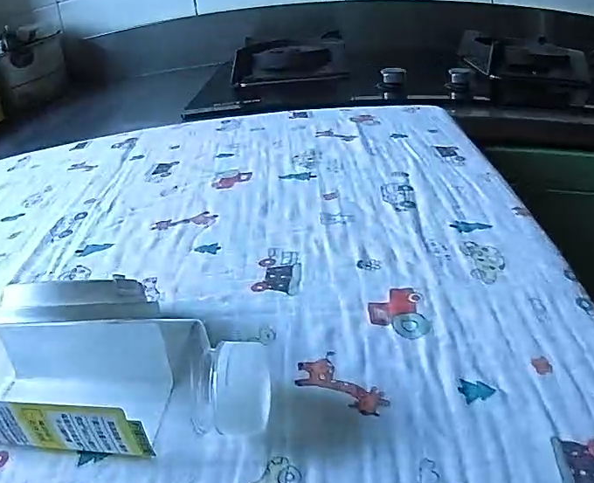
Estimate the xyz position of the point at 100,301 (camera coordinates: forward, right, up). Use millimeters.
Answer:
(238, -91, -26)

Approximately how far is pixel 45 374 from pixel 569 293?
12.08 inches

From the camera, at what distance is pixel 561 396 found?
22.9cm

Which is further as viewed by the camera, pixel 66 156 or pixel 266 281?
pixel 66 156

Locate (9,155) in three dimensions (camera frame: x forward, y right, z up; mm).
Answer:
(741, -434, 150)

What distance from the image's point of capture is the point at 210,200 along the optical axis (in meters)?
0.45

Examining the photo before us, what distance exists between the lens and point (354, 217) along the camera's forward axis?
40.0cm

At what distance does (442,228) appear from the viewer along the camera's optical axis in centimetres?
37.8

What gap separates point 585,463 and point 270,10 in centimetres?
110.5

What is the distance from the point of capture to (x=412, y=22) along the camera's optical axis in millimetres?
1100

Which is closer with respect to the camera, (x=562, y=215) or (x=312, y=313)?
(x=312, y=313)

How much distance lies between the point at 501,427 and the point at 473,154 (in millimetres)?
348

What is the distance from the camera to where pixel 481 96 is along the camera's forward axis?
2.554 feet

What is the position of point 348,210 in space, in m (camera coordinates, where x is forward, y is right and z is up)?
(0.411, 0.039, 0.024)

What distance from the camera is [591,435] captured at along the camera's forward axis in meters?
0.21

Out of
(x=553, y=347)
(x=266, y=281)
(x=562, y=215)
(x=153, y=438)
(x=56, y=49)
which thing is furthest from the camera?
(x=56, y=49)

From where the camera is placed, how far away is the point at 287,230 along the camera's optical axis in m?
0.39

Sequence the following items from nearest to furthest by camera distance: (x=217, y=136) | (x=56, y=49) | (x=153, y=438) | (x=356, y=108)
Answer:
(x=153, y=438)
(x=217, y=136)
(x=356, y=108)
(x=56, y=49)

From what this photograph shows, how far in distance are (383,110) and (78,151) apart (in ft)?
1.27

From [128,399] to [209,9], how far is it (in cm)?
106.0

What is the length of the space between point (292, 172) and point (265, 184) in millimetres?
33

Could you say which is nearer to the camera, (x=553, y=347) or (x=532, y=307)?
(x=553, y=347)

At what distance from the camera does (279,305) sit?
0.31m
